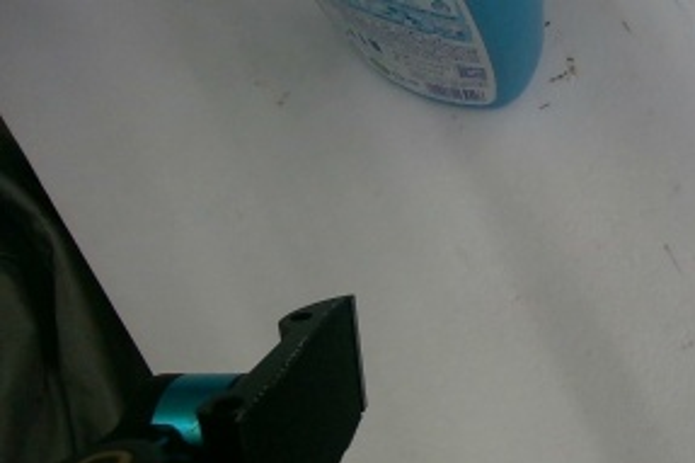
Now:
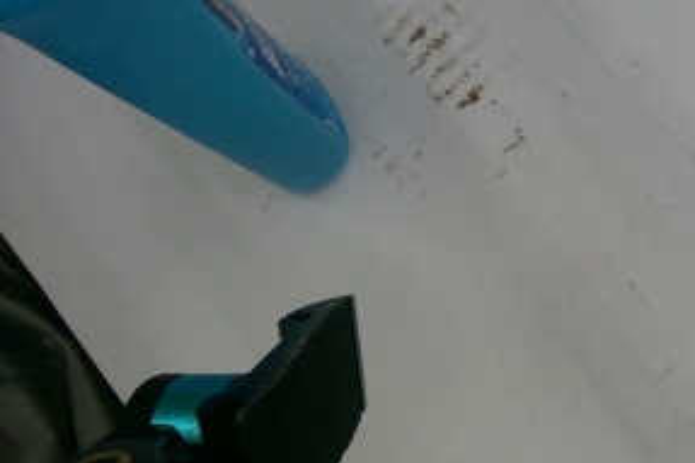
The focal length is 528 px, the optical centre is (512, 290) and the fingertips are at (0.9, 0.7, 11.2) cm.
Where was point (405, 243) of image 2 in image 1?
[430, 167]
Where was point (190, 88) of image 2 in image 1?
out of view
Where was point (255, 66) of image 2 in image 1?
out of view
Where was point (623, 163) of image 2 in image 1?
[679, 113]
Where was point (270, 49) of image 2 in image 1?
out of view
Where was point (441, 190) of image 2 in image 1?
[476, 113]
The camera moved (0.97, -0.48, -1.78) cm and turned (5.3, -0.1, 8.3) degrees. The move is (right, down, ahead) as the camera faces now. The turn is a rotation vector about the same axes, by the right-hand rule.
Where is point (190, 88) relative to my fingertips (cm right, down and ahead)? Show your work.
Match in image 1: out of view, so can't triangulate
Estimated depth ≈ 16.3 cm
Right of the camera ≈ -10.1 cm
Down from the camera ≈ -6.3 cm
Offset = (right, down, depth) − fingertips = (-10.1, -6.3, 16.3) − (0.9, 0.7, 11.2) = (-11.0, -7.0, 5.1) cm
Would closing now pinch that exact spot? no
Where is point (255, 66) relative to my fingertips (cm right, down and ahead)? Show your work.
Match in image 1: out of view, so can't triangulate
Estimated depth ≈ 18.4 cm
Right of the camera = (x − centre x) × depth / focal length = (255 − 512) × 18.4 / 528 = -9.0 cm
Down from the camera = (y − centre y) × depth / focal length = (66 − 290) × 18.4 / 528 = -7.8 cm
Offset = (right, down, depth) − fingertips = (-9.0, -7.8, 18.4) − (0.9, 0.7, 11.2) = (-9.9, -8.5, 7.2) cm
Would closing now pinch that exact spot? no
